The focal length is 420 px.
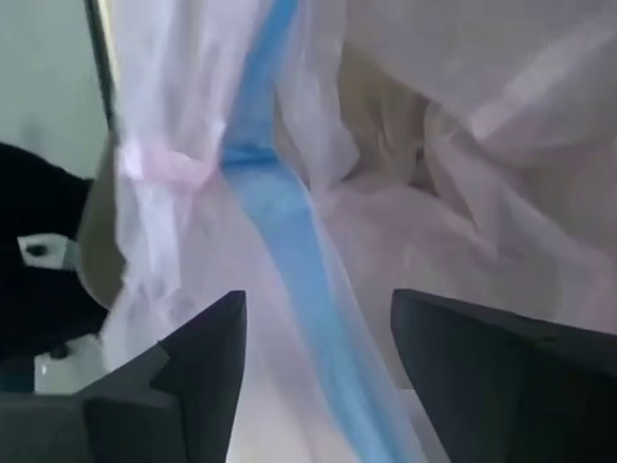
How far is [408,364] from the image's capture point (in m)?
0.10

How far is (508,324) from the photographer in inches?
2.83

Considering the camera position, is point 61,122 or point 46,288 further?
point 61,122

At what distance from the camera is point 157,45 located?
0.406ft

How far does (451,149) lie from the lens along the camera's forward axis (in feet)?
0.60

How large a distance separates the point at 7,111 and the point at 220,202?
1.87 meters

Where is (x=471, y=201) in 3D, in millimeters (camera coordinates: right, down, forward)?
(70, -13, 185)

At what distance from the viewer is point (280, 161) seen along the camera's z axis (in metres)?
0.16

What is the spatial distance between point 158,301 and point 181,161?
47 millimetres

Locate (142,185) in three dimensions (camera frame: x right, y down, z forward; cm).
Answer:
(-5.6, -1.5, 13.6)

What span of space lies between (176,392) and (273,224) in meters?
0.09

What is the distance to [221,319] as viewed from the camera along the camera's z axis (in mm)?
85

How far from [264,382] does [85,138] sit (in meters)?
1.56

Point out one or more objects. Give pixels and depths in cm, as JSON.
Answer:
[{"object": "blue strip", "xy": [297, 275], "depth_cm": 13.6}]

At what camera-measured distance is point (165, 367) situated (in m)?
0.07

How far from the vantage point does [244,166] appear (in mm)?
154

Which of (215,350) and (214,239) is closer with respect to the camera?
(215,350)

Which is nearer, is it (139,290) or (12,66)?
(139,290)
